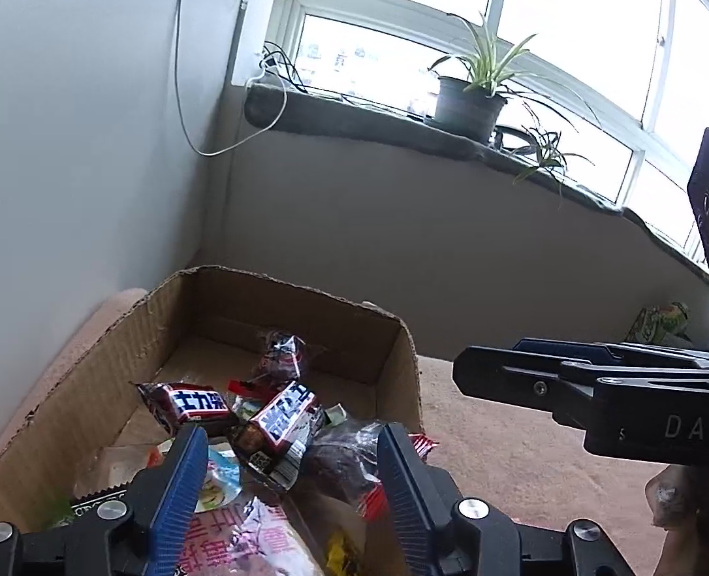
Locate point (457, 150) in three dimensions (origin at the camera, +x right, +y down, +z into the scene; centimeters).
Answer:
(19.5, -25.4, 69.9)

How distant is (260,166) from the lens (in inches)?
27.01

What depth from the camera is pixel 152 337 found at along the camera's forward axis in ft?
0.776

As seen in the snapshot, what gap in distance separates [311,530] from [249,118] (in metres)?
0.642

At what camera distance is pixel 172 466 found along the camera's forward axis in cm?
8.4

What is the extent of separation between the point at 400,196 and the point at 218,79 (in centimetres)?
37.9

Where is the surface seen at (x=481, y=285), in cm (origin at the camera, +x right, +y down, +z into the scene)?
(27.0, -0.9, 82.5)

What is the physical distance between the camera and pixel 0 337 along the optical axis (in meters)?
0.172

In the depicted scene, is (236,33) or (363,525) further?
(236,33)

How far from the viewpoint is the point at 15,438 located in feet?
0.360

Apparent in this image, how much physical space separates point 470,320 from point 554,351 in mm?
692

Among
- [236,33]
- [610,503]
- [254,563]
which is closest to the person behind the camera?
[254,563]

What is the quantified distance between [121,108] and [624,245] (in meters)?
1.007

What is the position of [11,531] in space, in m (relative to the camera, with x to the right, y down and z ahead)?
(-0.069, 0.049, 0.048)

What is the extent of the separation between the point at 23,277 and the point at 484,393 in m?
0.266

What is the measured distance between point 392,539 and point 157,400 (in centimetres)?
13.0

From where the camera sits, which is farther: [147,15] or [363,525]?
[147,15]

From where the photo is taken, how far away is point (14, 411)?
0.608ft

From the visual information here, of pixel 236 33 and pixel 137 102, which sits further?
pixel 236 33

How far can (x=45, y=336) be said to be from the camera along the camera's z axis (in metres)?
0.228

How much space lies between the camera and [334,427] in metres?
0.199

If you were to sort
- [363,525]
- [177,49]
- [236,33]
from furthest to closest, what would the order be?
[236,33] → [177,49] → [363,525]

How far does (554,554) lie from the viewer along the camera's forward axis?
6.3 cm
